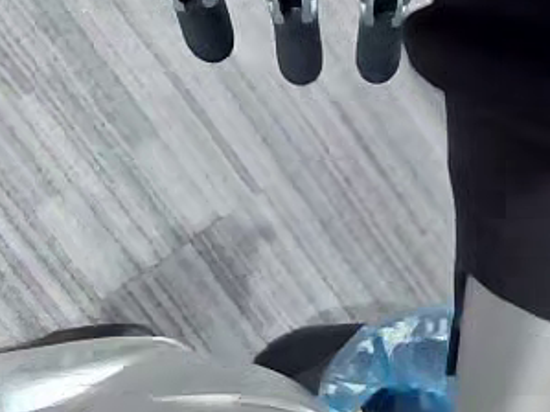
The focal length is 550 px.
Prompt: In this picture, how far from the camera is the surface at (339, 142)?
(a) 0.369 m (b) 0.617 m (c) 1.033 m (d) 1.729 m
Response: (b)

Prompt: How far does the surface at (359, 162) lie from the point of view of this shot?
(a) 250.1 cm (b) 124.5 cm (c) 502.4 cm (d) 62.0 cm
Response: (d)

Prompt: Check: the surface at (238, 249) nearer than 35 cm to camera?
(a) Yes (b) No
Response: (b)

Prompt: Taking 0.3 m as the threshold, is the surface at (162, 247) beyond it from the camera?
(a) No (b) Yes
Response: (b)

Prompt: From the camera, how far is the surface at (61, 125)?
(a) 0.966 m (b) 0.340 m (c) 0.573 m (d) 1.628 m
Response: (c)

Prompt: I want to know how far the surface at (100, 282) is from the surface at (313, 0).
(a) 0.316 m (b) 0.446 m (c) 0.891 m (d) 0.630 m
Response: (b)

